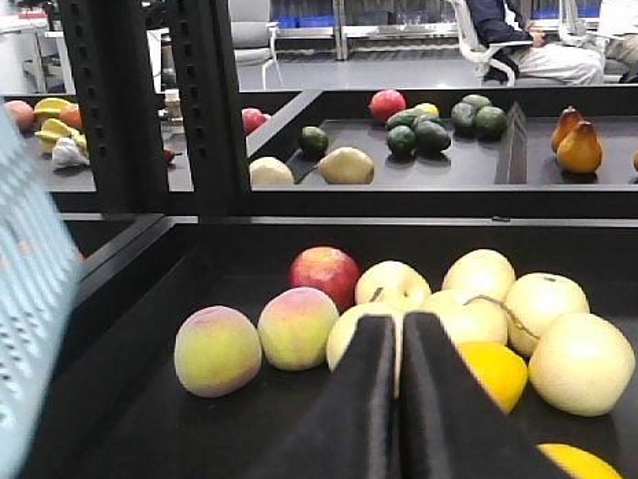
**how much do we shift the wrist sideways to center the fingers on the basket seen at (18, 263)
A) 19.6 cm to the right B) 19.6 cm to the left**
B)

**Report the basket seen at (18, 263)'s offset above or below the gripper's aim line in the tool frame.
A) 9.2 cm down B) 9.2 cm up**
A)

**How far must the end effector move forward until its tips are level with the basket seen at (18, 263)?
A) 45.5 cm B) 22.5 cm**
B)

